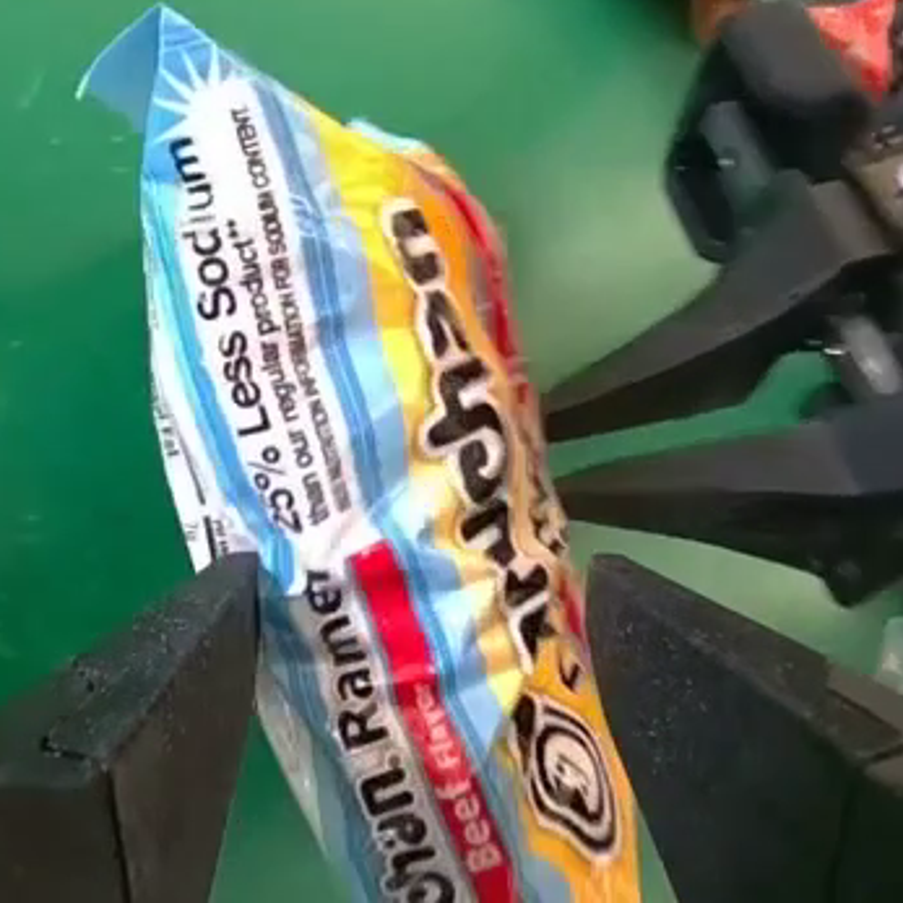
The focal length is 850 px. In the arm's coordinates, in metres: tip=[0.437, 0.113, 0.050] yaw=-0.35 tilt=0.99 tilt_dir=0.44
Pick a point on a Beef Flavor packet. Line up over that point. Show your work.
Beef Flavor packet: pixel (350, 433)
Where the gripper would land: (426, 589)
Offset right in the picture ≈ -0.011 m
Offset up in the picture ≈ 0.019 m
Picture right, in the arm's axes = (cos(yaw), sin(yaw)) = (cos(-0.35), sin(-0.35)) = (0.939, -0.343)
Picture up, in the arm's axes = (-sin(yaw), cos(yaw)) = (0.343, 0.939)
Move = offset right × picture right + offset up × picture up = -0.011 × (0.939, -0.343) + 0.019 × (0.343, 0.939) = (-0.004, 0.022) m
Goal = tip + move = (0.437, 0.113) + (-0.004, 0.022) = (0.433, 0.135) m
Length of the move = √((-0.004)² + 0.022²) = 0.022 m
Lined up already (within 0.02 m)? 0.022 ≥ 0.02, so no
